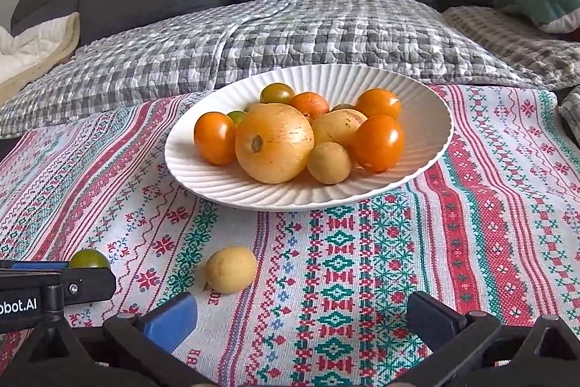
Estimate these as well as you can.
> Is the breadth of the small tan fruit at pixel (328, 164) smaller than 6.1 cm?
yes
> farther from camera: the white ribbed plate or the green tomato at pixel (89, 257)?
white ribbed plate
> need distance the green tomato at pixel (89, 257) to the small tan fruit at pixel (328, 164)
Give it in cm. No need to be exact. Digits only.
15
